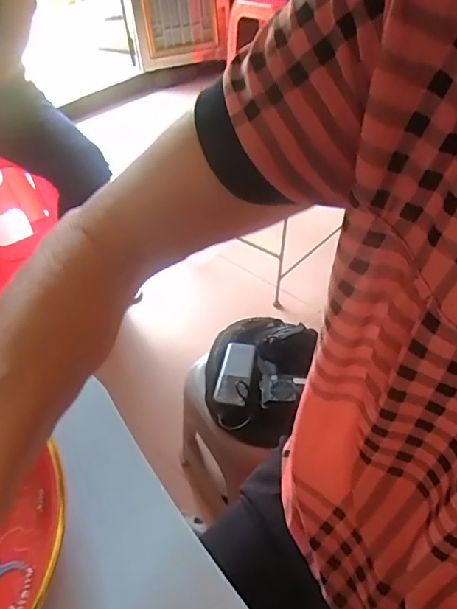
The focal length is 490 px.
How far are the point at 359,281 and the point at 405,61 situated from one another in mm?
104

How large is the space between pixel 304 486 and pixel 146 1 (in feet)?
9.10

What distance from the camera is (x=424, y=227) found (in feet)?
0.74

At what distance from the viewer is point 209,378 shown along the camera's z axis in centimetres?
85.3

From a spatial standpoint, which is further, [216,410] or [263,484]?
[216,410]

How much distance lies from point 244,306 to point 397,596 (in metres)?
1.17

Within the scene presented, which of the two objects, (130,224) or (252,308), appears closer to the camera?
(130,224)

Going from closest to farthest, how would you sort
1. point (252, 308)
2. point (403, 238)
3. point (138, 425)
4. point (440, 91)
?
1. point (440, 91)
2. point (403, 238)
3. point (138, 425)
4. point (252, 308)

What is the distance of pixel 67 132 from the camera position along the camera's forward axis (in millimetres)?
1330

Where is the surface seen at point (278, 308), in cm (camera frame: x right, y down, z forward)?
(15.4, 1.2, 149.0)

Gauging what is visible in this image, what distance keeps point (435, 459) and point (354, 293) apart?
0.10 m

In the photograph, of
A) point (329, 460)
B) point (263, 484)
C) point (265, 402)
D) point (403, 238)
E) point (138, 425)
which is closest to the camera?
point (403, 238)

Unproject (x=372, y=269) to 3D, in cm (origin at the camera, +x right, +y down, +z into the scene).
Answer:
(7.3, -1.8, 24.8)

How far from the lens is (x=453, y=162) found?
20.3 centimetres

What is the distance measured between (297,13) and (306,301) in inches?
50.07

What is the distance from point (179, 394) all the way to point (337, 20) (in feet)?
4.24

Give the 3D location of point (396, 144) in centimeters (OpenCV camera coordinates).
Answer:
(7.1, -6.7, 20.6)

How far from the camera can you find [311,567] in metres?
0.39

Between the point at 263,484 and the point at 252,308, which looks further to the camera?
the point at 252,308

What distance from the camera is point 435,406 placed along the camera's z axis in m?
0.25

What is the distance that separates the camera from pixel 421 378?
241mm

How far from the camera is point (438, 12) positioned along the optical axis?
6.93 inches

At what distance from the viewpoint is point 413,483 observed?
0.29 metres
